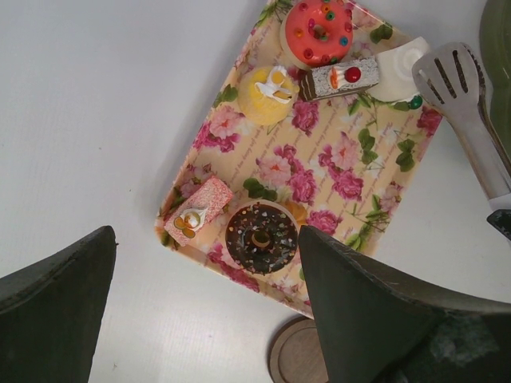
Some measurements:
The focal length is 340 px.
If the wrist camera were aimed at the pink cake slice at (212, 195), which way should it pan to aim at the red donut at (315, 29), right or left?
right
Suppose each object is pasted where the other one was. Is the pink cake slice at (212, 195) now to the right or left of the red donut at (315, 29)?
right
